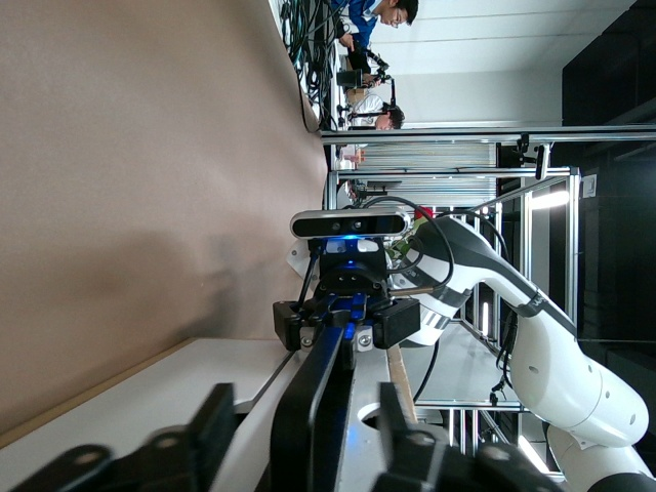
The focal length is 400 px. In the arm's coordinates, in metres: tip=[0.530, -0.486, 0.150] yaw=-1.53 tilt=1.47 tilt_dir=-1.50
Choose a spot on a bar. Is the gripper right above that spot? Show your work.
Bar: pixel (308, 429)
Spot straight below the gripper: left of the image
Error right in the image ≈ -0.033 m (measured parallel to the ground, though from here the point appears right of the landing spot)
Error up in the image ≈ 0.004 m
Image right, in the arm's axes = (cos(yaw), sin(yaw)) = (cos(-1.53), sin(-1.53)) = (0.041, -0.999)
Image up, in the arm's axes = (-sin(yaw), cos(yaw)) = (0.999, 0.041)
Move = error right * image right + error up * image up = -0.033 * (0.041, -0.999) + 0.004 * (0.999, 0.041) = (0.003, 0.033) m
Goal = tip + move = (0.530, -0.486) + (0.003, 0.033) = (0.533, -0.453) m
Distance to move = sqrt(0.003^2 + 0.033^2) = 0.033 m
Lined up (within 0.02 m)? 0.033 >= 0.02, so no
